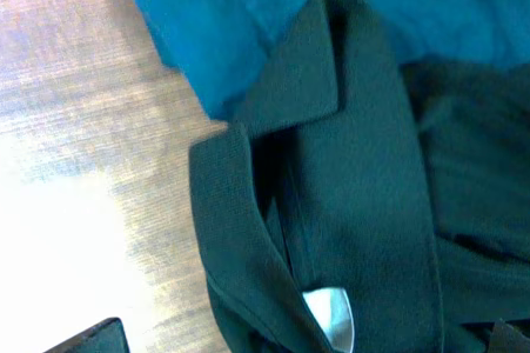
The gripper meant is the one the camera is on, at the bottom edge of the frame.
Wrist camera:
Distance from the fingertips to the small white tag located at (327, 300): 7.2 cm.
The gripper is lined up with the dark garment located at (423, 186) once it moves 4.4 cm to the right and 1.0 cm up.
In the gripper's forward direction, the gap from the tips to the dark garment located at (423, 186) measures 7.5 cm.
